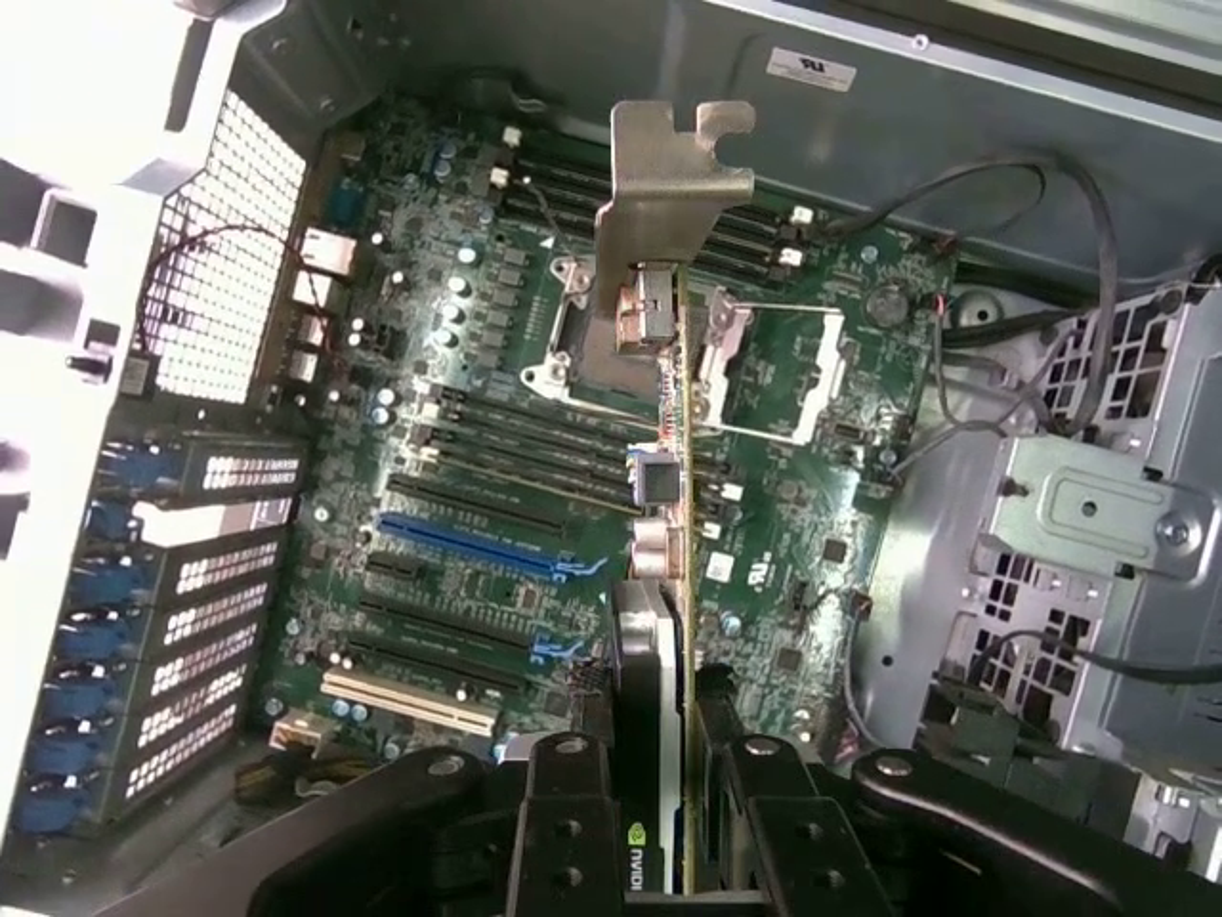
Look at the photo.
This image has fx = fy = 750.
teleop here, will the silver bracket seen at (1079,507) fit between the pads at 2 cm open?
Options: Yes | No
No
Which has the larger depth value, the motherboard seen at (482,486) or the silver bracket seen at (1079,507)?
Options: the silver bracket | the motherboard
the motherboard
Length of the straight line joining the silver bracket seen at (1079,507) and the motherboard seen at (482,486)?
Options: 53.3 cm | 26.0 cm | 109.5 cm
26.0 cm
